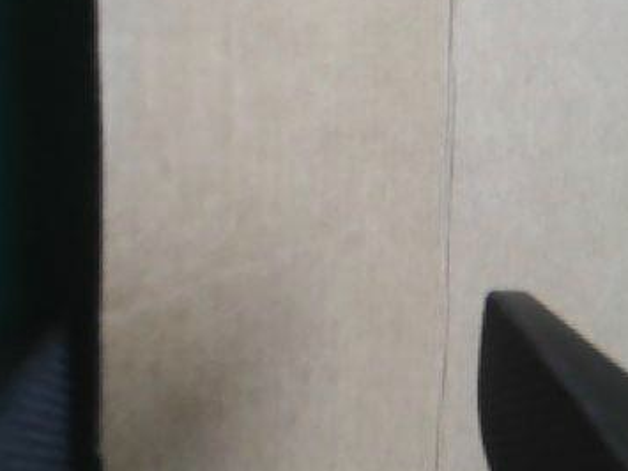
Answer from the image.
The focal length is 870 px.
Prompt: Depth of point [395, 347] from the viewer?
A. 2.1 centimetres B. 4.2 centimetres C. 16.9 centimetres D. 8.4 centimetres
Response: C

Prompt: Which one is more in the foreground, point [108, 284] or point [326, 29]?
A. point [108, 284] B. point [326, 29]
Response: A

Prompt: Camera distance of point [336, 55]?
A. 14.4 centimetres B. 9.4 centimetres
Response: A

